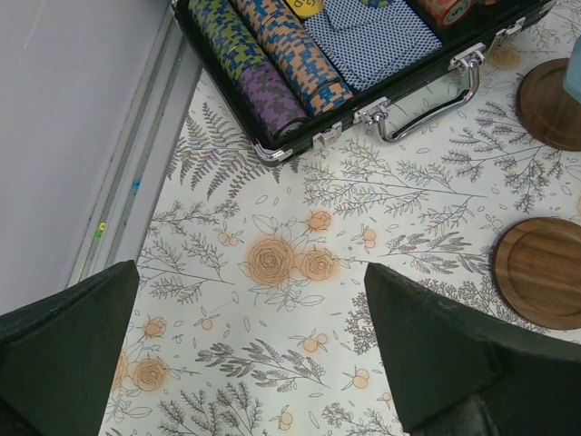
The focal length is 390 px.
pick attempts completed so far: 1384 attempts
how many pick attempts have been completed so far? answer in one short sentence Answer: 1384 pick attempts have been completed so far.
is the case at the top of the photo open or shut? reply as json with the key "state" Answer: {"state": "open"}
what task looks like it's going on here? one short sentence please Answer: a gripper seems to be working at a table set with a case of poker chips and round wooden pieces.
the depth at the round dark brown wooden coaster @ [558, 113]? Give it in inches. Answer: 14.3 in.
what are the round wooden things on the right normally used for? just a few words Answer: resting cups or dishes on
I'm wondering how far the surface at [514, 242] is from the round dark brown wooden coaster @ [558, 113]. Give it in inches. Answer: 5.0 in.
